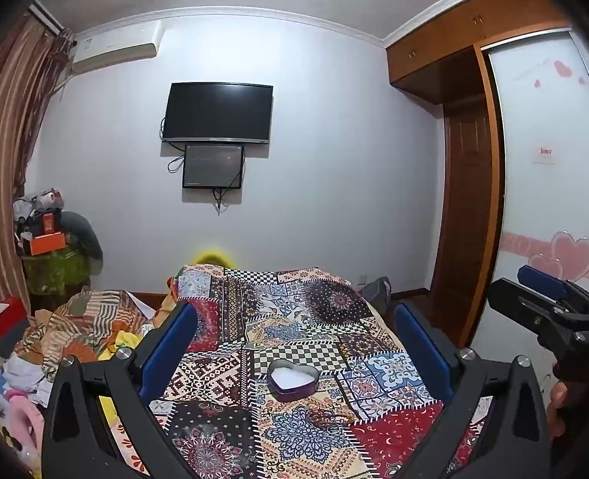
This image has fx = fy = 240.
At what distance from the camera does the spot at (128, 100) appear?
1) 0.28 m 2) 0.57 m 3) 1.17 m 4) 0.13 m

3

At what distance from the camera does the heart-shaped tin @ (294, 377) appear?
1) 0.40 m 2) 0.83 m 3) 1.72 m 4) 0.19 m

1

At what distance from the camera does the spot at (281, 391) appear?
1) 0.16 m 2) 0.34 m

2

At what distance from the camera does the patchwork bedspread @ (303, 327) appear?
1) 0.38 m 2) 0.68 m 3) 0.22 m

2

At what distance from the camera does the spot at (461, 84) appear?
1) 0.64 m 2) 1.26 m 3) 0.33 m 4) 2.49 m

2

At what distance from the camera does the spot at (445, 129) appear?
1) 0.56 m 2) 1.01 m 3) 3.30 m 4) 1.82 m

4

